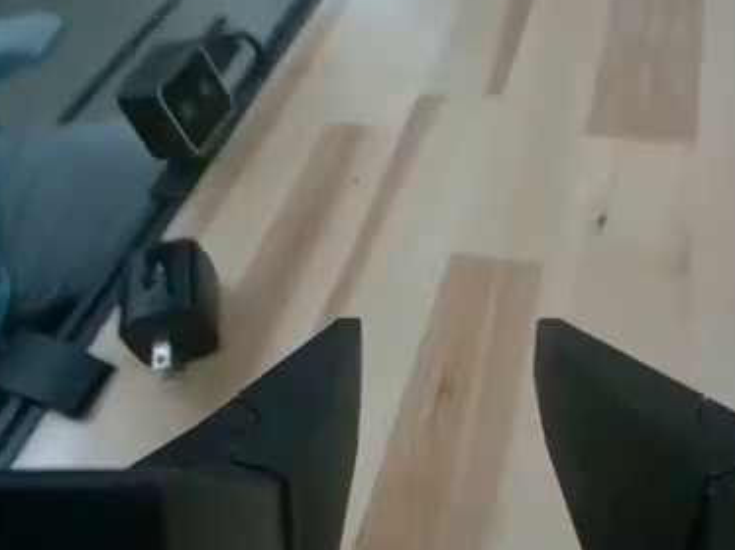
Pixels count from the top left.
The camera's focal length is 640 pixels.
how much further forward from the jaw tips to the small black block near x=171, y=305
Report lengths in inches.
4.6 inches.
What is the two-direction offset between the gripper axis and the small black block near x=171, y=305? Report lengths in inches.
Left: 3.6 inches and down: 2.1 inches.
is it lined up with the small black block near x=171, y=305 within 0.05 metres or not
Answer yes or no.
No.
